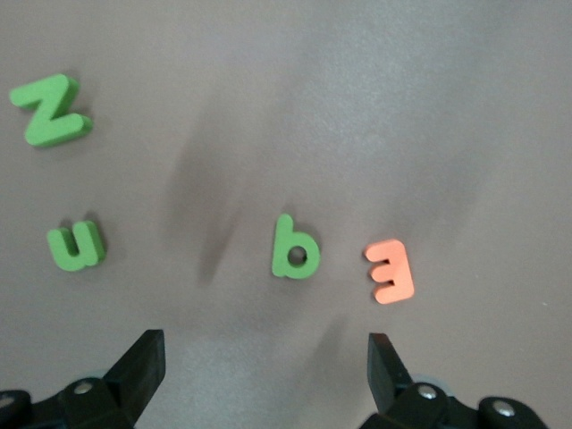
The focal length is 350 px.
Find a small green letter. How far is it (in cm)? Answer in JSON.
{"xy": [287, 239], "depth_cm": 18.2}
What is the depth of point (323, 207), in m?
0.187
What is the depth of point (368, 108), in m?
0.181
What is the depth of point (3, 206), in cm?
18.9
